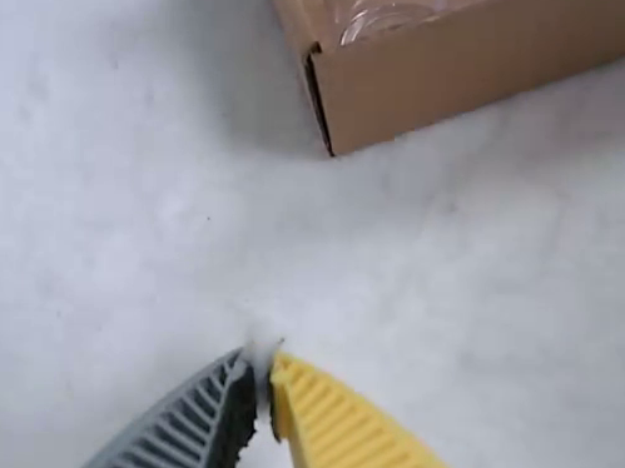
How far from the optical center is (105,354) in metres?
0.17

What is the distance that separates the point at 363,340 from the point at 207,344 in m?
0.05

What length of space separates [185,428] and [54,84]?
0.533 ft

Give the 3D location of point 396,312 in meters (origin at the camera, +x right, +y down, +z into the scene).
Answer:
(0.024, 0.023, 0.163)

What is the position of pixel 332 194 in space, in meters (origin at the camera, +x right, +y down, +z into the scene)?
(0.006, -0.012, 0.180)

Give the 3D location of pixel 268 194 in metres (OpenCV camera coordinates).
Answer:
(-0.014, -0.013, 0.183)

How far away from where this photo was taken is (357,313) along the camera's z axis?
6.47 inches

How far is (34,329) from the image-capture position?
17.6 cm

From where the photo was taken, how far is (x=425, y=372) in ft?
0.51

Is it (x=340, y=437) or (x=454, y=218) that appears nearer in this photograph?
(x=340, y=437)

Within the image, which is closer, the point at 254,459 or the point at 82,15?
the point at 254,459

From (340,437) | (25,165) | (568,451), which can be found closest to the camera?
(340,437)

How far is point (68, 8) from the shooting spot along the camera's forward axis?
22.8 centimetres

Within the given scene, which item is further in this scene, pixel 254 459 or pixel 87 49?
pixel 87 49

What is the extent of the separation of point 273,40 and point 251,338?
0.356ft

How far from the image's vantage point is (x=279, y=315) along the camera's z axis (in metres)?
0.17

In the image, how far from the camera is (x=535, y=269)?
0.532 feet

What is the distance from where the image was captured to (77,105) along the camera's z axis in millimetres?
208

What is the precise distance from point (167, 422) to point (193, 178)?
0.327 ft

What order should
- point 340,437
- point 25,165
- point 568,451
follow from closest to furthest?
point 340,437
point 568,451
point 25,165

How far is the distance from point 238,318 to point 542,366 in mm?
86

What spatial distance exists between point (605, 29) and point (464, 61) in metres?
0.04

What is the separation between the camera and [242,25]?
0.21 meters
